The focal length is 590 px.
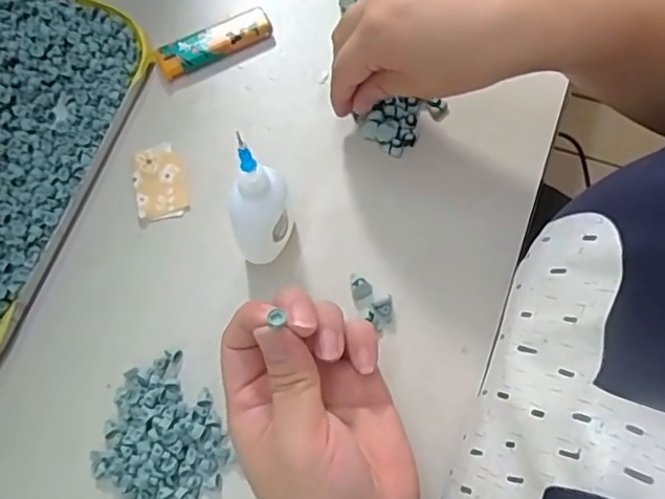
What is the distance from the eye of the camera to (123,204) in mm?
364

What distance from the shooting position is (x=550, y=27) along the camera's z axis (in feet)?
0.905

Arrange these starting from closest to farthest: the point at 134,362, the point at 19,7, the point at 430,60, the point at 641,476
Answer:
the point at 641,476 < the point at 430,60 < the point at 134,362 < the point at 19,7

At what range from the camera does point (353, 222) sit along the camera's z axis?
35.7cm

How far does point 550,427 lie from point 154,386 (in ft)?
0.673

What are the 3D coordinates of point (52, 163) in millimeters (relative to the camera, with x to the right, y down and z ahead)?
(-173, -53, 364)

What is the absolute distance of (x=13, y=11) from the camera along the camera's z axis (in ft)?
1.270

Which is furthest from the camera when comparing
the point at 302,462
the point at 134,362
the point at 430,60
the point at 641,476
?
the point at 134,362

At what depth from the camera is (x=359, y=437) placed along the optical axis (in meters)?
0.264

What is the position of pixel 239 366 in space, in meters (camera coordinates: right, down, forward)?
(-0.042, 0.053, 0.266)

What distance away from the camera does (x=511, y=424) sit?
23.5 centimetres

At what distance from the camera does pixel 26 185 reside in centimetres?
35.8

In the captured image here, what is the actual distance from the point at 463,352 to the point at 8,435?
0.264 metres

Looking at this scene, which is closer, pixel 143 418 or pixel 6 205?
pixel 143 418

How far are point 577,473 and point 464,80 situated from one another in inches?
7.66

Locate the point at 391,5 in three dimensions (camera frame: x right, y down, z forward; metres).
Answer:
(0.029, -0.120, 0.290)

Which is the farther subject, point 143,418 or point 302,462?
point 143,418

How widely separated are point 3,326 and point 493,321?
10.89 inches

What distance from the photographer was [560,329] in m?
0.239

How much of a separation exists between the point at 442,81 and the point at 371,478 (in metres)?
0.197

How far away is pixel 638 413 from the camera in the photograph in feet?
0.658

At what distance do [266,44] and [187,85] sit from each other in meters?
0.061
